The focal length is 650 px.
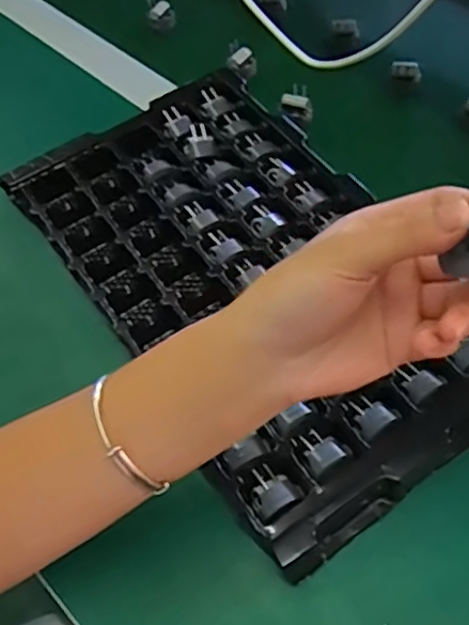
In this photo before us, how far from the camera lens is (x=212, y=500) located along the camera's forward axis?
15.30 inches

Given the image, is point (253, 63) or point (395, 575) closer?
point (395, 575)

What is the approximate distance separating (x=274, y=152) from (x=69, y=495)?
0.307 meters

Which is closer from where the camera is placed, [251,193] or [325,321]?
[325,321]

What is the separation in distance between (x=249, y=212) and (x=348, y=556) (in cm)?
24.6

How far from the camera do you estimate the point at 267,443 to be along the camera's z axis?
38.9 cm

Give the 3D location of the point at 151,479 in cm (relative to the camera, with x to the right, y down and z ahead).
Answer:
(-4.0, 8.1, 31.8)

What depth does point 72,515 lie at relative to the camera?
1.066ft

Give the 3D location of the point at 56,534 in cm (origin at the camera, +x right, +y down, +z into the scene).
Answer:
(-8.9, 11.1, 33.0)

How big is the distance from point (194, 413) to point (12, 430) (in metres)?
0.103

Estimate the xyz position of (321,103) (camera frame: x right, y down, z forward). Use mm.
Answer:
(78, -188, 586)

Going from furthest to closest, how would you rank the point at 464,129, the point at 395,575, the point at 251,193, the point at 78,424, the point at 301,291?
the point at 464,129
the point at 251,193
the point at 395,575
the point at 78,424
the point at 301,291

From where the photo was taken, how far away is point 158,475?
317 mm

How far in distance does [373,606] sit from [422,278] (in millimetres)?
179

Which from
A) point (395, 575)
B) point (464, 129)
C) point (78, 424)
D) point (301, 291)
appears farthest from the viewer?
point (464, 129)

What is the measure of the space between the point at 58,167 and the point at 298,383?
324 millimetres

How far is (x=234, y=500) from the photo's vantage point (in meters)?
0.385

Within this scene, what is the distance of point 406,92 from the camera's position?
1.923ft

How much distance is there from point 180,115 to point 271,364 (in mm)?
316

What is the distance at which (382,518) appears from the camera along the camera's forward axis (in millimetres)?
373

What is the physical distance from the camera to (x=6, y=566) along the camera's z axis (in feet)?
1.095

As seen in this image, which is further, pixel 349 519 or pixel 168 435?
pixel 349 519

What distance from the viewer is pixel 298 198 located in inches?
19.09
